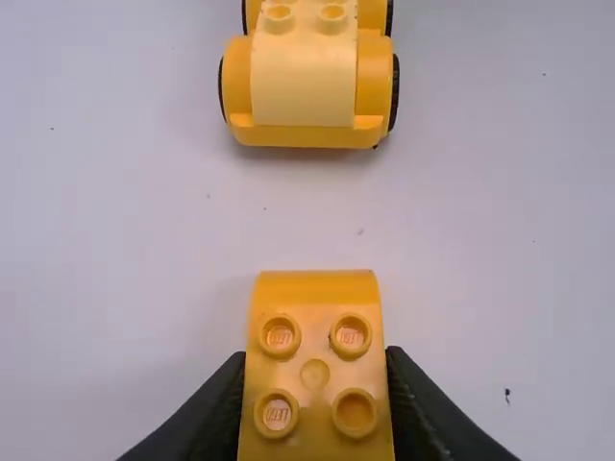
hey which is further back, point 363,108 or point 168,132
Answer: point 168,132
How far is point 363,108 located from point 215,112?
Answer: 0.068 metres
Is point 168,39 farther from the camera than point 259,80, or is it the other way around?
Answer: point 168,39
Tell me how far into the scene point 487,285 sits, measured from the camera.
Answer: 0.114 metres
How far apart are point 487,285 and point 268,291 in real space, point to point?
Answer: 0.067 metres
